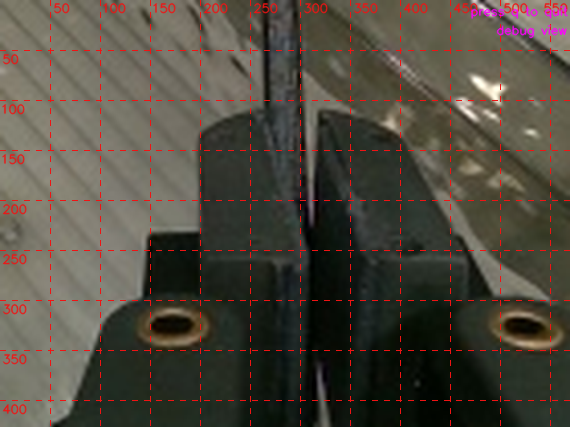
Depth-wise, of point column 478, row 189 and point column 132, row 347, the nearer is point column 132, row 347.
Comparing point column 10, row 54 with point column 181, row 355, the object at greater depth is point column 10, row 54.
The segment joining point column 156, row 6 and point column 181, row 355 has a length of 0.217 meters.
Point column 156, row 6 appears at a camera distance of 0.270 meters.
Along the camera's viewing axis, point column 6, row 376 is 0.230 meters out.
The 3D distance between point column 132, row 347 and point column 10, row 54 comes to 0.233 meters.
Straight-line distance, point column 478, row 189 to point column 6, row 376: 0.129 meters.
